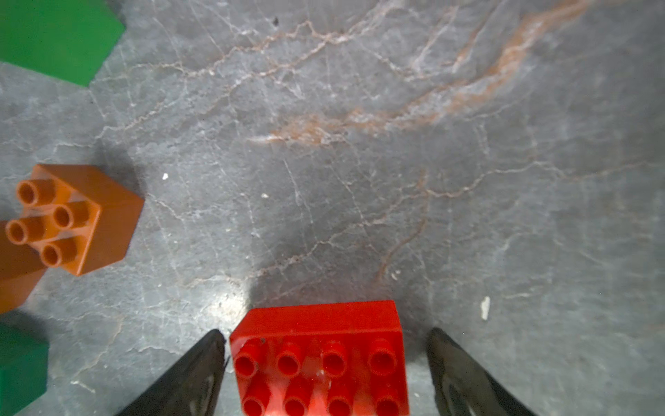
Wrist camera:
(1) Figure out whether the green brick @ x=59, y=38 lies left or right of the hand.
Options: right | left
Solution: left
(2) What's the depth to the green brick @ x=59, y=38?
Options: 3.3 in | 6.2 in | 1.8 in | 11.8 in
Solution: 3.3 in
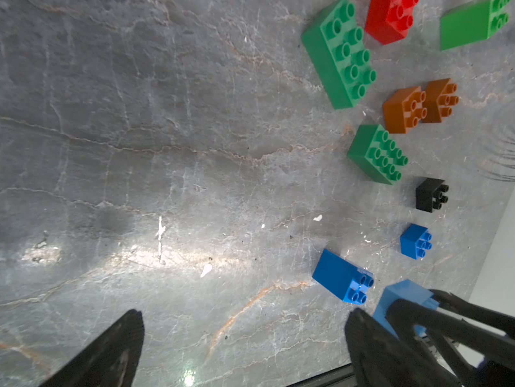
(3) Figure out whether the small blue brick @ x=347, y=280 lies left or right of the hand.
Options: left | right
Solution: right
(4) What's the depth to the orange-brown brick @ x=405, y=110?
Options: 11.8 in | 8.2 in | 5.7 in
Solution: 8.2 in
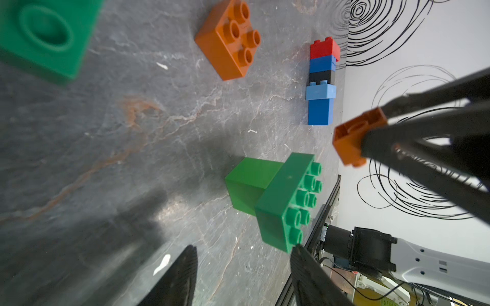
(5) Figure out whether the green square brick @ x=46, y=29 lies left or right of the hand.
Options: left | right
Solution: left
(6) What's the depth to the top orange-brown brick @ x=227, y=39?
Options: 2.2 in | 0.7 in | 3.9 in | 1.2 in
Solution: 3.9 in
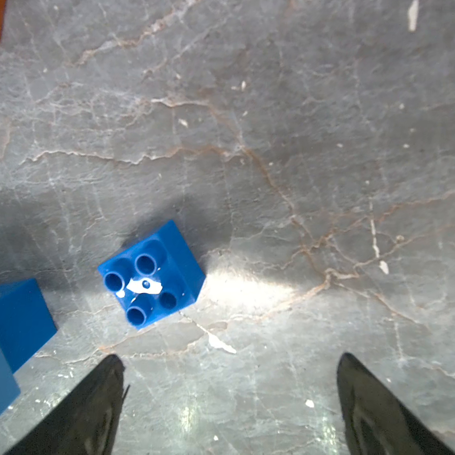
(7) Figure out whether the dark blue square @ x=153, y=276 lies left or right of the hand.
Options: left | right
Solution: left
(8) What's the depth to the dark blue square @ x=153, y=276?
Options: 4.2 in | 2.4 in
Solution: 4.2 in
